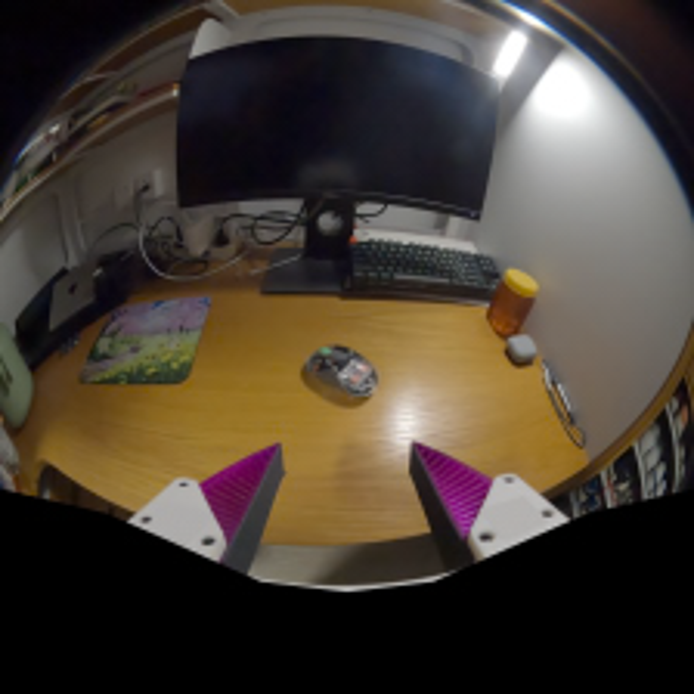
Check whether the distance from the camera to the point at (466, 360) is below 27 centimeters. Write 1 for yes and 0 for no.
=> 0
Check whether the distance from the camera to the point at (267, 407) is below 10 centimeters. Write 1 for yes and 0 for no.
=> 0
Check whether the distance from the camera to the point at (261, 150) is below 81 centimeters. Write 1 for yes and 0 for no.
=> 1
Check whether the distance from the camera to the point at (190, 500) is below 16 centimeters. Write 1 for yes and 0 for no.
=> 1
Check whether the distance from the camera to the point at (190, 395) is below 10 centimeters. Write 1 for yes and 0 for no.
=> 0
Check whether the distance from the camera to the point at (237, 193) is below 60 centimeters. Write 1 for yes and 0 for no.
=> 1
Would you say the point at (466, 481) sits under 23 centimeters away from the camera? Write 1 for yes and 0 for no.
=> 1
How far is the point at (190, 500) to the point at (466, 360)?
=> Roughly 42.8 centimeters.
